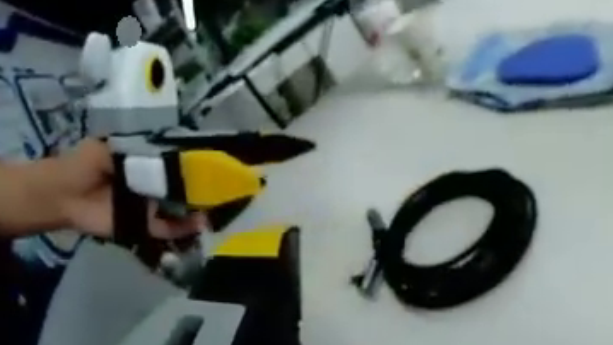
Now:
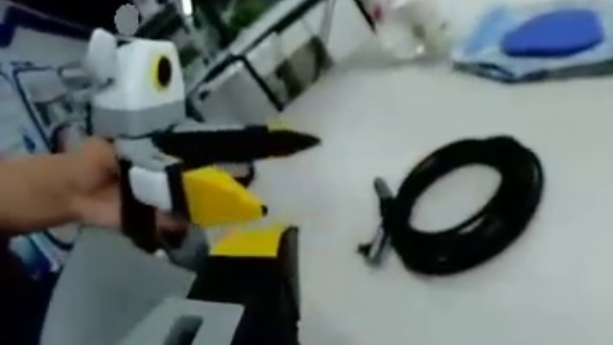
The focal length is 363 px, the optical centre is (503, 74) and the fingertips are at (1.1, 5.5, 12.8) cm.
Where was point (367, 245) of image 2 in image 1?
[360, 276]
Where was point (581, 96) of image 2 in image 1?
[576, 126]
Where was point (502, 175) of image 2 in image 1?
[495, 207]
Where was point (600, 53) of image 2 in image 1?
[596, 82]
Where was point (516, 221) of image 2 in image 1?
[509, 256]
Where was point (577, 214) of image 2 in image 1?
[572, 245]
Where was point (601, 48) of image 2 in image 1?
[598, 77]
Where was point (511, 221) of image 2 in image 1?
[503, 256]
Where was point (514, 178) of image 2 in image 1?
[507, 210]
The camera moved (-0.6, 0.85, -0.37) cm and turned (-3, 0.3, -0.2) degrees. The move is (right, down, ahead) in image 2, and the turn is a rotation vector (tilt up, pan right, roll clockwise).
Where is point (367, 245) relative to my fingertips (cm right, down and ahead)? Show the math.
In image 1: (360, 276)
Lens distortion: too large to triangulate
Depth ~ 20.9 cm
Right of the camera ~ -9.0 cm
Down from the camera ~ 11.3 cm
Offset = (right, down, depth) - fingertips = (-9.0, 11.3, 20.9) - (1.1, 5.5, 12.8) = (-10.1, 5.8, 8.1) cm
Between the fingers? no
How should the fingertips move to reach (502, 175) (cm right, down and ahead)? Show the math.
In image 1: (495, 207)
Lens distortion: too large to triangulate
Depth ~ 22.6 cm
Right of the camera ~ -0.1 cm
Down from the camera ~ 6.5 cm
Offset = (right, down, depth) - fingertips = (-0.1, 6.5, 22.6) - (1.1, 5.5, 12.8) = (-1.2, 1.0, 9.8) cm
Between the fingers? no
